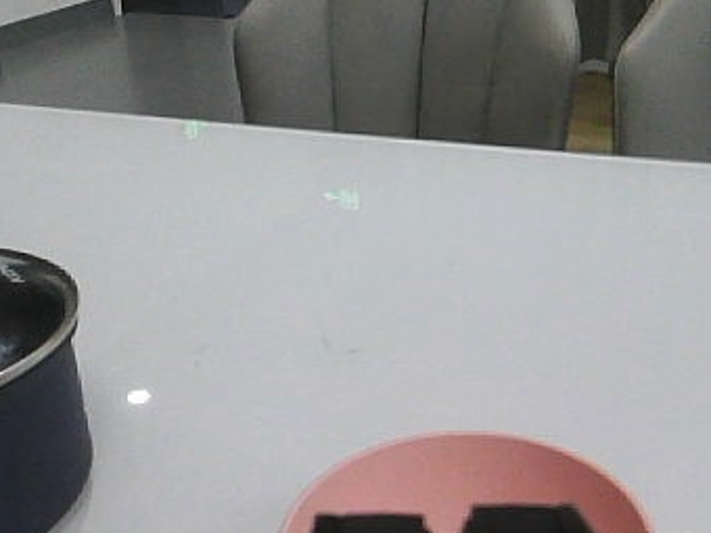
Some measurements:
Measured from the camera, the spot at (47, 151) is 1.0 metres away.
In this image, the depth of the spot at (427, 99) is roughly 1.5 metres.
The direct distance between the spot at (97, 427) and the spot at (463, 15) works out to 1.0 metres.
The scene depth at the spot at (709, 65) is 1.2 metres.
The spot at (440, 239) sits 0.8 metres from the camera.
The estimated depth of the spot at (346, 72) from the camera is 1.5 metres.
The range from the camera to the spot at (97, 427) is 0.5 metres.
The spot at (463, 15) lies at roughly 1.4 metres from the camera.
